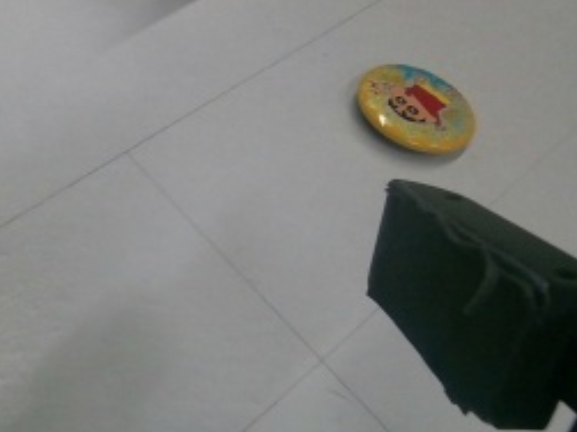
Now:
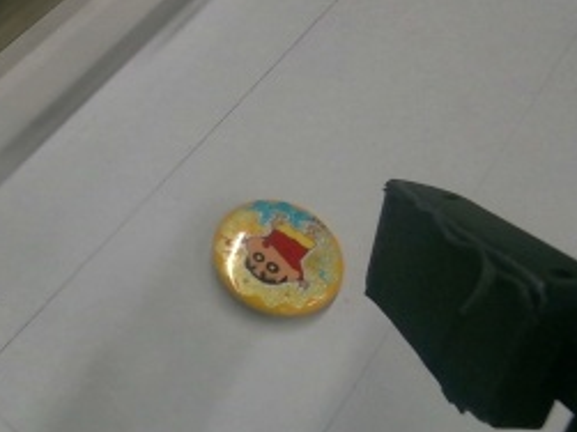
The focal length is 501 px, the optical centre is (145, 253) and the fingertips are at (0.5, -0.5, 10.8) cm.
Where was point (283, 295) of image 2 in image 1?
[420, 131]
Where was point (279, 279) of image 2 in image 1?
[418, 119]
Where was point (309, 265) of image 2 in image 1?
[445, 116]
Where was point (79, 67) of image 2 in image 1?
out of view
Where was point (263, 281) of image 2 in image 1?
[404, 118]
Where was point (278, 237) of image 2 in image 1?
[419, 90]
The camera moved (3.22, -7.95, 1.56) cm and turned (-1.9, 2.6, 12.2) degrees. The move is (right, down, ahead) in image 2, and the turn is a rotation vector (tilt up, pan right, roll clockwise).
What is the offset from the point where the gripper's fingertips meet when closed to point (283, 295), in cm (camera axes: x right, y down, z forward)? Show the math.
Match in image 1: (420, 131)
Lens distortion: small
Without the rotation = (420, 131) rotated by (1.9, -2.6, -12.2) degrees = (361, 64)
Parallax in y = 64 - 295 = -231 px
Pixels from centre = 64 - 253 = -189 px
Depth = (focal length * move down - pixels from centre * move ahead) / parallax = (501 * (-7.95) - (-189) * 1.56) / (-231) = (-3982.95 - (-294.84)) / (-231) = -3688.11 / (-231) = 16.0 cm
Right of the camera = (x - centre x) * depth / focal length = (283 - 145) * 16.0 / 501 = 4.4 cm
Down from the camera = (y - centre y) * depth / focal length = (295 - 253) * 16.0 / 501 = 1.3 cm
From the fingertips = (right, down, depth) - fingertips = (4.4, 1.3, 16.0) - (0.5, -0.5, 10.8) = (3.9, 1.8, 5.2) cm
Between the fingers? no
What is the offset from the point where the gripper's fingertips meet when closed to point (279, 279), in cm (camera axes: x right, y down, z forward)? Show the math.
Match in image 1: (418, 119)
Lens distortion: small
Without the rotation = (418, 119) rotated by (1.9, -2.6, -12.2) degrees = (357, 52)
Parallax in y = 52 - 279 = -227 px
Pixels from centre = 52 - 253 = -201 px
Depth = (focal length * move down - pixels from centre * move ahead) / parallax = (501 * (-7.95) - (-201) * 1.56) / (-227) = (-3982.95 - (-313.56)) / (-227) = -3669.39 / (-227) = 16.2 cm
Right of the camera = (x - centre x) * depth / focal length = (279 - 145) * 16.2 / 501 = 4.3 cm
Down from the camera = (y - centre y) * depth / focal length = (279 - 253) * 16.2 / 501 = 0.8 cm
From the fingertips = (right, down, depth) - fingertips = (4.3, 0.8, 16.2) - (0.5, -0.5, 10.8) = (3.8, 1.3, 5.4) cm
Between the fingers? no
